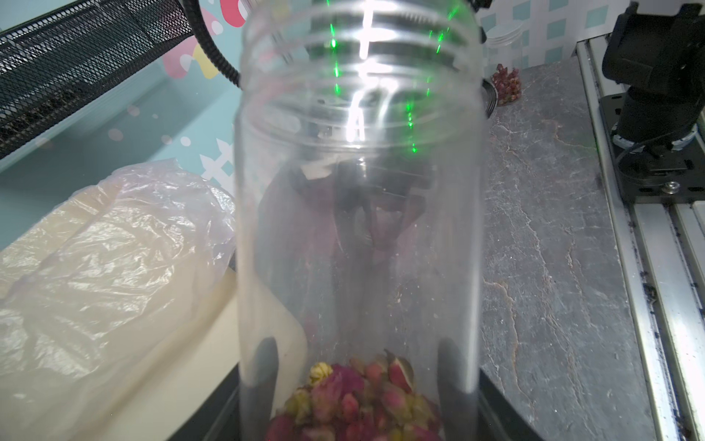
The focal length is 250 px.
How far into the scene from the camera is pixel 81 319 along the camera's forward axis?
0.424 feet

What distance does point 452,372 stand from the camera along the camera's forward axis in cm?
7.8

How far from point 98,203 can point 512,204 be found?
0.491 metres

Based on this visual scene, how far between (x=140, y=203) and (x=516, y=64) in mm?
726

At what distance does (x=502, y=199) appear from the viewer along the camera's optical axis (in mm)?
353

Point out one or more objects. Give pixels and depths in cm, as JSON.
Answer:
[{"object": "moldy dried flower tea", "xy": [354, 397], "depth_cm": 5.5}]

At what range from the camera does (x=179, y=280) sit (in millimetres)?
159

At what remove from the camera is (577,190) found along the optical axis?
0.316m

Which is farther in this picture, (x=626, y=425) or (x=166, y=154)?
(x=166, y=154)

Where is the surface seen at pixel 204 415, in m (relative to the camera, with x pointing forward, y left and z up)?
(0.060, 0.037, -0.046)

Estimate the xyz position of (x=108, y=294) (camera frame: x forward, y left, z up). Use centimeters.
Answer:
(13.8, 13.9, -4.2)

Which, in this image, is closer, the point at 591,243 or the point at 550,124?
the point at 591,243

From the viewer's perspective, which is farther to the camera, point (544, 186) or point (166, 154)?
point (166, 154)

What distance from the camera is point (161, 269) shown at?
15.4 cm

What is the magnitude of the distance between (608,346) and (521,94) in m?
0.431

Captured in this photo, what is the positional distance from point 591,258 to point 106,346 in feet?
1.333

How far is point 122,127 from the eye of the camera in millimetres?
496

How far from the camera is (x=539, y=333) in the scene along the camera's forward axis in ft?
0.791
